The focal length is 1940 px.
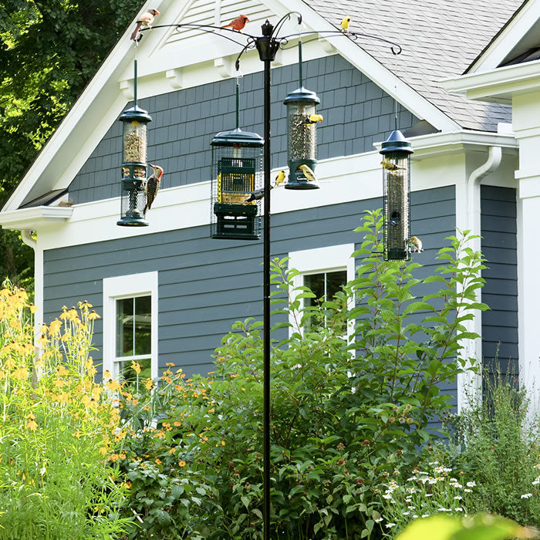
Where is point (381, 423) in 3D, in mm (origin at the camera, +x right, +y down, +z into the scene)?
(717, 985, 12508)

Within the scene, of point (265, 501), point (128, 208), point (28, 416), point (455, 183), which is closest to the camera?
point (265, 501)

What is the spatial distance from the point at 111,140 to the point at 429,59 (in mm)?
5631

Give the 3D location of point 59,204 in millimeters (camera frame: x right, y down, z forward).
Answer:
(-2613, -817, 24078)

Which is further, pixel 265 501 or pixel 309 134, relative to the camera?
pixel 309 134

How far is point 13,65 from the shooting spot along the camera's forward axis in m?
36.3

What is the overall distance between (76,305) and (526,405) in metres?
10.8

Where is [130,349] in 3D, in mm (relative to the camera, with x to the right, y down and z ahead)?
(-1617, 927, 22578)

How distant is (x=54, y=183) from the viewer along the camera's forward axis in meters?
24.4

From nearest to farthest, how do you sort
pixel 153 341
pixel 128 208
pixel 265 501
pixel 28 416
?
pixel 265 501, pixel 28 416, pixel 128 208, pixel 153 341

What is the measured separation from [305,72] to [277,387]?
23.5ft

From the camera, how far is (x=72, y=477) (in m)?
11.6

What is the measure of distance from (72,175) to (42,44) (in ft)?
35.6

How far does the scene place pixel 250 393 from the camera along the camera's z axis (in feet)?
43.3

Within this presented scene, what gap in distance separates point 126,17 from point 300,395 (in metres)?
22.1

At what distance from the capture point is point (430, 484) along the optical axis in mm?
12070

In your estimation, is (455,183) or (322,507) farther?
(455,183)

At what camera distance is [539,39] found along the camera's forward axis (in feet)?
51.4

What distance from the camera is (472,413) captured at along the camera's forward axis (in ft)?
45.5

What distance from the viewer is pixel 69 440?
11.7 metres

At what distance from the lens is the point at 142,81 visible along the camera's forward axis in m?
22.9

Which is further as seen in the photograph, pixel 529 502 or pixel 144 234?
pixel 144 234

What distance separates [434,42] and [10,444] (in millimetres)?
9458
